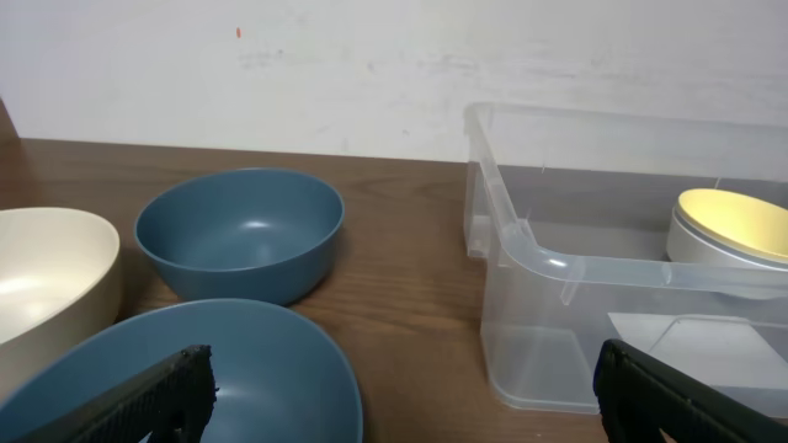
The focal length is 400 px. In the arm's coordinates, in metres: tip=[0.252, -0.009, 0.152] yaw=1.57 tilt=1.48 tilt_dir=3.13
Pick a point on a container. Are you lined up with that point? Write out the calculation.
Container: pixel (581, 174)
Where the gripper would land, going straight down: below the picture
Offset right in the picture ≈ 0.212 m
Offset up in the picture ≈ 0.340 m
Picture right, in the arm's axes = (cos(yaw), sin(yaw)) = (cos(1.57), sin(1.57)) = (0.001, 1.000)
Picture up, in the arm's axes = (-sin(yaw), cos(yaw)) = (-1.000, 0.001)
Move = offset right × picture right + offset up × picture up = 0.212 × (0.001, 1.000) + 0.340 × (-1.000, 0.001) = (-0.340, 0.212) m
Goal = tip + move = (0.252, -0.009) + (-0.340, 0.212) = (-0.088, 0.203) m
Distance to move = √((-0.340)² + 0.212²) = 0.401 m
Lined up (within 0.02 m)? 0.401 ≥ 0.02, so no
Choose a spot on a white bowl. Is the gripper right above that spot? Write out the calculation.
White bowl: pixel (58, 241)
Where the gripper would land, going straight down: below the picture
Offset right in the picture ≈ -0.274 m
Offset up in the picture ≈ 0.211 m
Picture right, in the arm's axes = (cos(yaw), sin(yaw)) = (cos(1.57), sin(1.57)) = (0.001, 1.000)
Picture up, in the arm's axes = (-sin(yaw), cos(yaw)) = (-1.000, 0.001)
Move = offset right × picture right + offset up × picture up = -0.274 × (0.001, 1.000) + 0.211 × (-1.000, 0.001) = (-0.211, -0.274) m
Goal = tip + move = (0.252, -0.009) + (-0.211, -0.274) = (0.041, -0.283) m
Distance to move = √((-0.211)² + (-0.274)²) = 0.346 m
Lined up (within 0.02 m)? 0.346 ≥ 0.02, so no
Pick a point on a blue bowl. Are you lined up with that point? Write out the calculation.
Blue bowl: pixel (237, 231)
Where the gripper would land, going straight down: below the picture
Offset right in the picture ≈ -0.148 m
Offset up in the picture ≈ 0.273 m
Picture right, in the arm's axes = (cos(yaw), sin(yaw)) = (cos(1.57), sin(1.57)) = (0.001, 1.000)
Picture up, in the arm's axes = (-sin(yaw), cos(yaw)) = (-1.000, 0.001)
Move = offset right × picture right + offset up × picture up = -0.148 × (0.001, 1.000) + 0.273 × (-1.000, 0.001) = (-0.273, -0.148) m
Goal = tip + move = (0.252, -0.009) + (-0.273, -0.148) = (-0.021, -0.157) m
Distance to move = √((-0.273)² + (-0.148)²) = 0.311 m
Lined up (within 0.02 m)? 0.311 ≥ 0.02, so no
